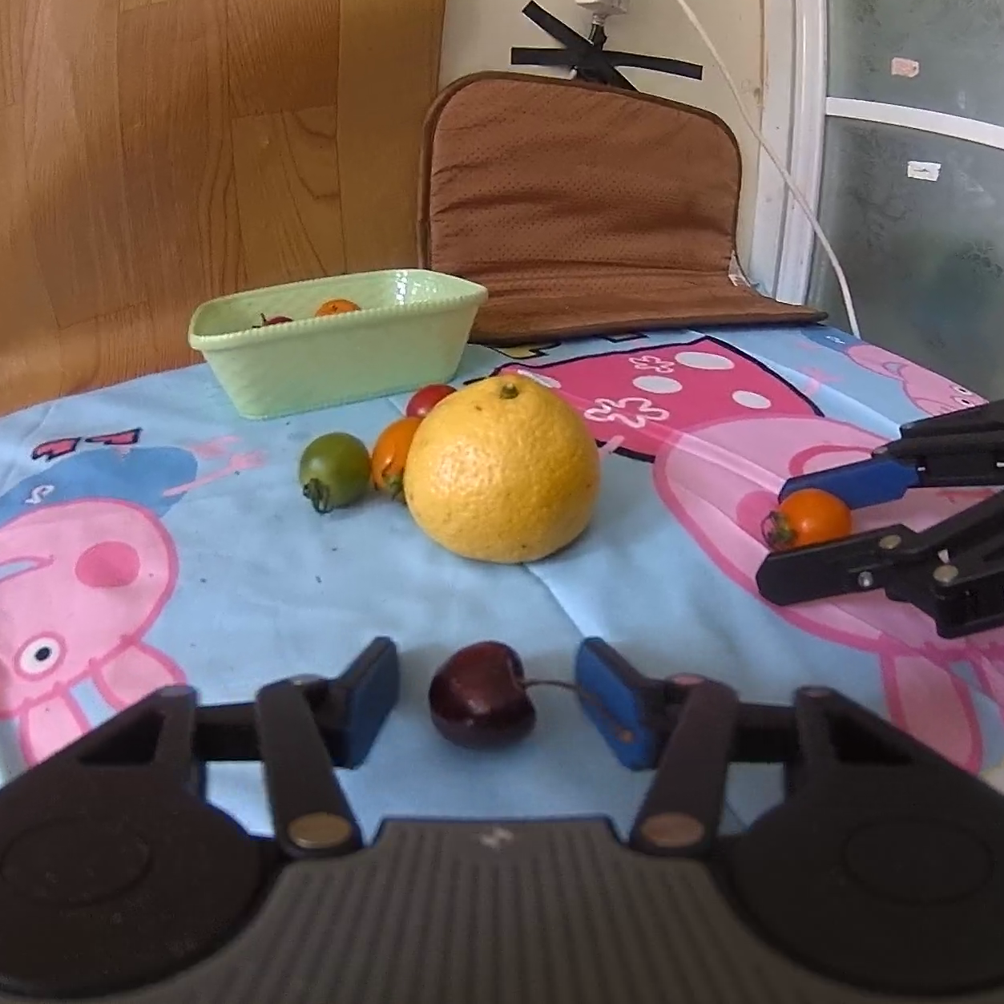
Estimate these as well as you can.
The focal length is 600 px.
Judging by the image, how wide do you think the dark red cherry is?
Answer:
0.025 m
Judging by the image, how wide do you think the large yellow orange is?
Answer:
0.067 m
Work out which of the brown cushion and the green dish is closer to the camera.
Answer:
The green dish
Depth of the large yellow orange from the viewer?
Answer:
0.179 m
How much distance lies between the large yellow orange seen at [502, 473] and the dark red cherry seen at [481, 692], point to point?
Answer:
0.068 m
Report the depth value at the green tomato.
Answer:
0.225 m
